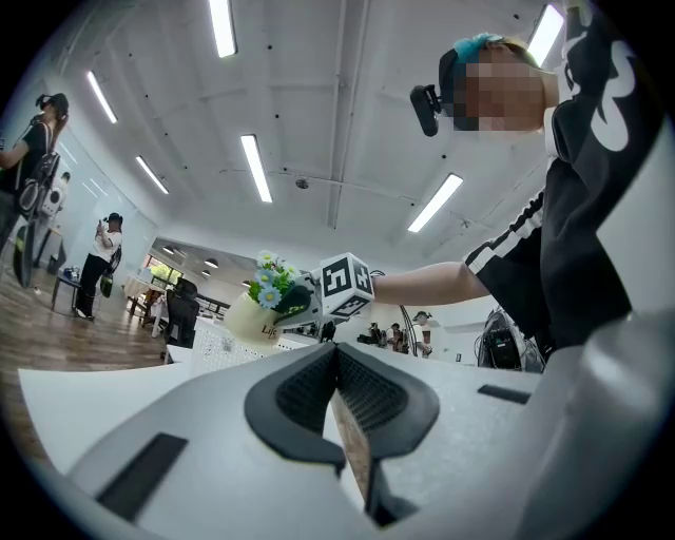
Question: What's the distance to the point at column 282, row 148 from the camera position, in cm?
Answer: 229.8 centimeters.

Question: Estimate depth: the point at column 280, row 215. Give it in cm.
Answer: 379.5 centimeters.

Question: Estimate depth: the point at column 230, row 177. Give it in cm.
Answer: 298.9 centimeters.

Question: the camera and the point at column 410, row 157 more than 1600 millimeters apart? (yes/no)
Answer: Yes.

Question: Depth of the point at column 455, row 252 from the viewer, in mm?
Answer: 3140 millimeters.

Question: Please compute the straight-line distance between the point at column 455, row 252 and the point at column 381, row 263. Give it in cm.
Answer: 175.4 centimeters.

